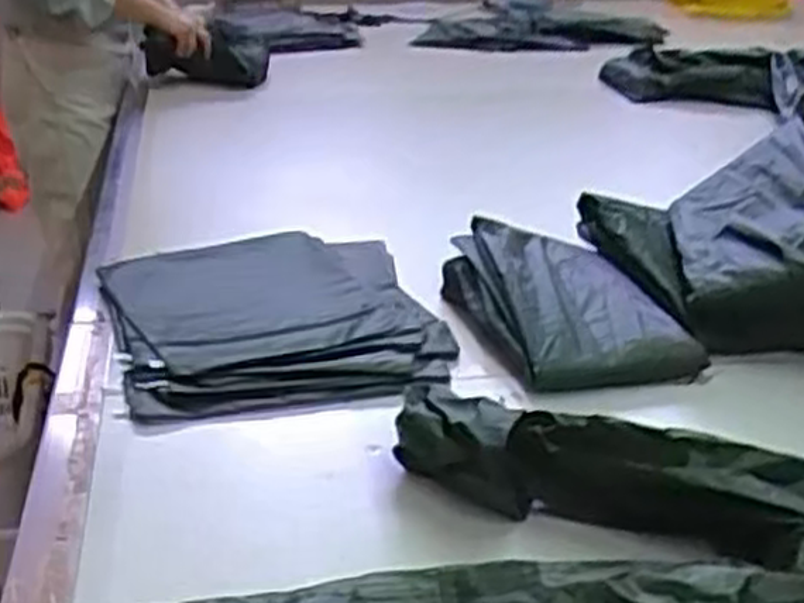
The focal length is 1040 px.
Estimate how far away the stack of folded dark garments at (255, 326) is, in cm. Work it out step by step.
Edge pixels: (123, 385), (458, 344)
Actual size ≈ 36.3 cm
Apparent size = sqrt((458 - 123)^2 + (385 - 344)^2) = 337 px
Depth = focal length * actual size / apparent size = 1040 * 36.3 / 337 = 112.0 cm
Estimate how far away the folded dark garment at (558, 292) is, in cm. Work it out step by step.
Edge pixels: (474, 215), (661, 381)
Actual size ≈ 26.2 cm
Apparent size = sqrt((661 - 474)^2 + (381 - 215)^2) = 250 px
Depth = focal length * actual size / apparent size = 1040 * 26.2 / 250 = 109.0 cm
